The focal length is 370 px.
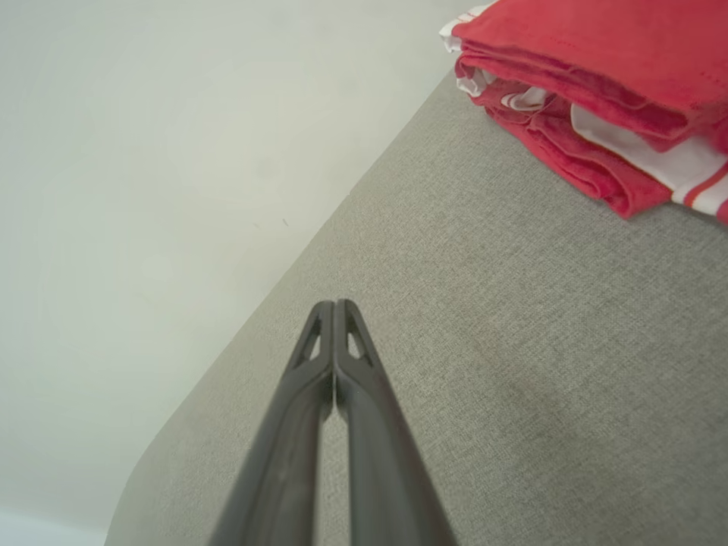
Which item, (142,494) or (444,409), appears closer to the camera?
(444,409)

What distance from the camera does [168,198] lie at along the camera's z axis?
1.876 ft

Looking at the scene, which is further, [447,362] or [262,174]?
[262,174]

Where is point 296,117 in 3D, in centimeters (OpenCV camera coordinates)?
(-9.9, -22.7, 55.9)

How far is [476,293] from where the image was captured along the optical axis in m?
0.221

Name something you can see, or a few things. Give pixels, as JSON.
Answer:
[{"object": "garment", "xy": [644, 99]}]

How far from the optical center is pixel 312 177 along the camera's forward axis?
1.966 ft

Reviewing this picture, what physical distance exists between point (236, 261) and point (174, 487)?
356 mm

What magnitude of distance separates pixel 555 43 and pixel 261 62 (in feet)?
1.497

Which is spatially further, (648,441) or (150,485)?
(150,485)

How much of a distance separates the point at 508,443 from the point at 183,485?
37.2cm

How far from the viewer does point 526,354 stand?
0.584 feet

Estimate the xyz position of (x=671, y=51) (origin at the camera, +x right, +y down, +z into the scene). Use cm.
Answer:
(11.3, -8.1, 14.2)

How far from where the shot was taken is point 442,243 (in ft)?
0.904

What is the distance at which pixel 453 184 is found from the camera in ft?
1.019

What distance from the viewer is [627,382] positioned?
5.67 inches

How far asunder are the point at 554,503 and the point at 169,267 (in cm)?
63.2

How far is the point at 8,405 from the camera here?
66.3cm
